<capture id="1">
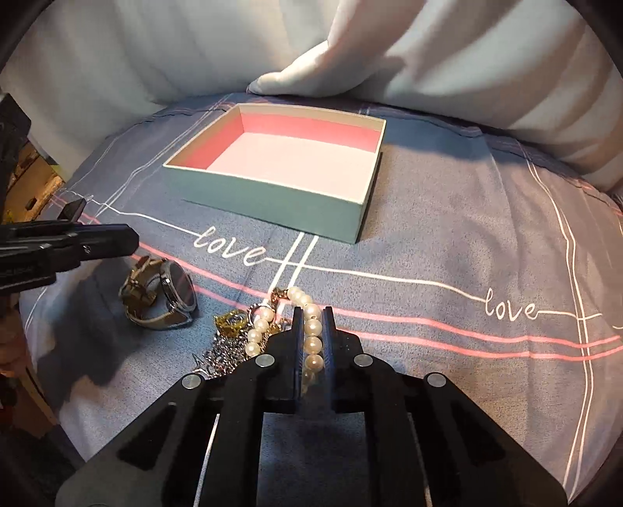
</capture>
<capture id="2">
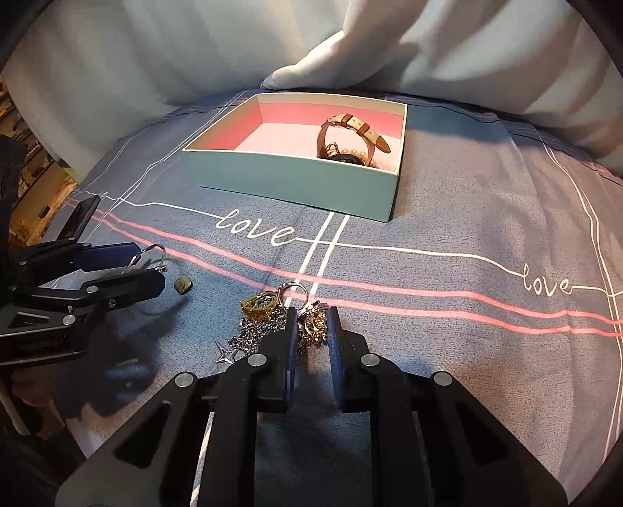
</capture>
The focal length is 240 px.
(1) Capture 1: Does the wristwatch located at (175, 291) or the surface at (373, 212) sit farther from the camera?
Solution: surface at (373, 212)
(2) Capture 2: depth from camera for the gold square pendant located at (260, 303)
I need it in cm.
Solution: 15.2
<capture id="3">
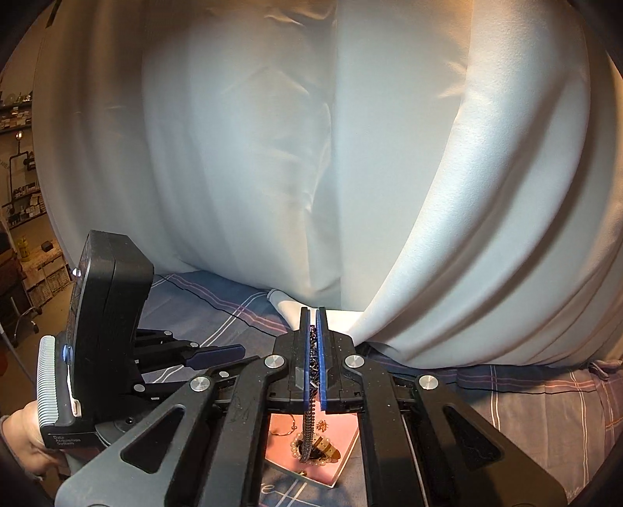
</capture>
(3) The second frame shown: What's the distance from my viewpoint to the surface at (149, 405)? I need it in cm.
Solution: 5.0
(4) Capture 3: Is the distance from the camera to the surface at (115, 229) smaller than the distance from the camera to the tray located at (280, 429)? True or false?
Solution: False
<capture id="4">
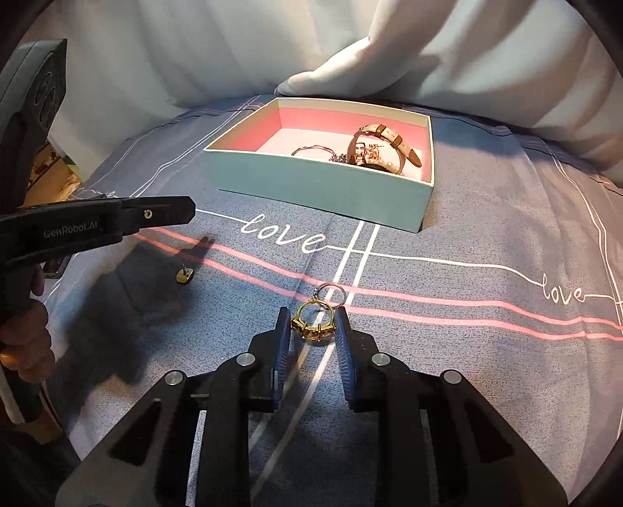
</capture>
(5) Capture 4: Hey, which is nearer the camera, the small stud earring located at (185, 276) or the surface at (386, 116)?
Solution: small stud earring located at (185, 276)
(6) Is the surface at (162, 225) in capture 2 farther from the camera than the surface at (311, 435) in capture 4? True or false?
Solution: True
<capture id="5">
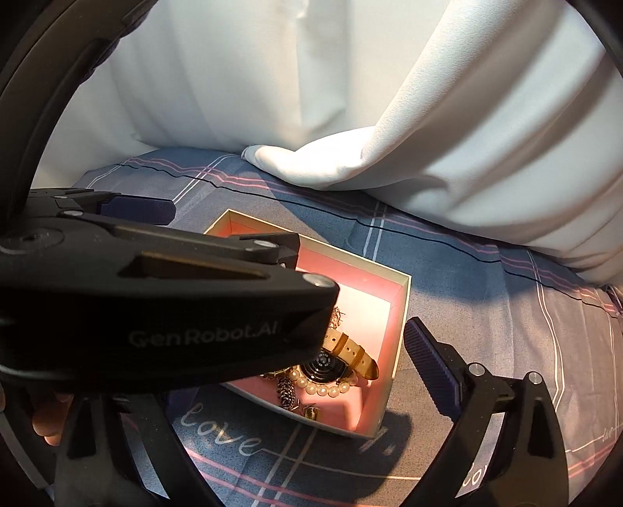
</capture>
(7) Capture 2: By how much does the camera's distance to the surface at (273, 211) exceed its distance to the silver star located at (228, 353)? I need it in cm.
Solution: 6.8
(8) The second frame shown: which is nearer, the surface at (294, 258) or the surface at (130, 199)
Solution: surface at (294, 258)
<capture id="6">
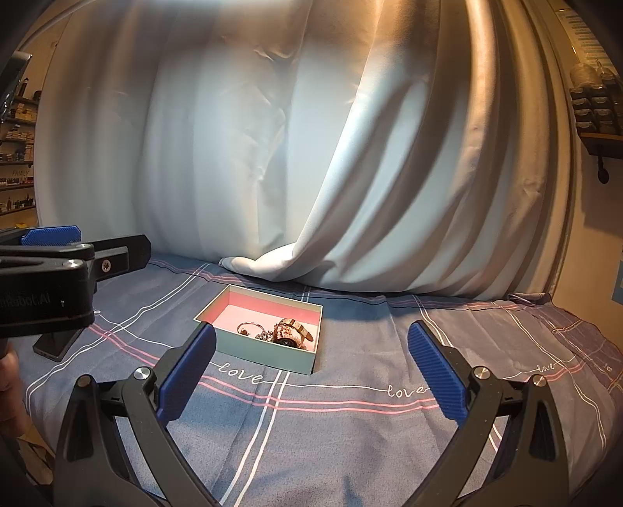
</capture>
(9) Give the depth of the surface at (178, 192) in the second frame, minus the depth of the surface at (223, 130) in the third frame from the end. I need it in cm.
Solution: -12.5
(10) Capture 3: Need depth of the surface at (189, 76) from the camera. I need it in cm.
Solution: 25.3
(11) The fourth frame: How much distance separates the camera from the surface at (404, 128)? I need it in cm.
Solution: 24.4
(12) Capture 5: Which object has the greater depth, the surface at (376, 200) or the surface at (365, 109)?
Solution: surface at (376, 200)
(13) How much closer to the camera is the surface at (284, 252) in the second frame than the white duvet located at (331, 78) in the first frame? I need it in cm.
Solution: 11.4
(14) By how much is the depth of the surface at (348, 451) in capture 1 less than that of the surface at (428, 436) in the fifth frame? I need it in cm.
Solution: 4.0
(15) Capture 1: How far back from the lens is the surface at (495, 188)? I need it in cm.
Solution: 21.3
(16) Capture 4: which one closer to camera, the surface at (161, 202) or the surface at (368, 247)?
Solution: surface at (161, 202)
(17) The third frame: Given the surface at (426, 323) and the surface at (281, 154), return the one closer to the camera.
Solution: surface at (426, 323)
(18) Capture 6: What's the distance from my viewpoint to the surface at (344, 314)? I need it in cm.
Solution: 51.7
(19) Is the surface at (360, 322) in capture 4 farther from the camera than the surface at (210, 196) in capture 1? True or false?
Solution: False
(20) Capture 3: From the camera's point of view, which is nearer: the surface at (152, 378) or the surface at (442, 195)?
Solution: surface at (442, 195)
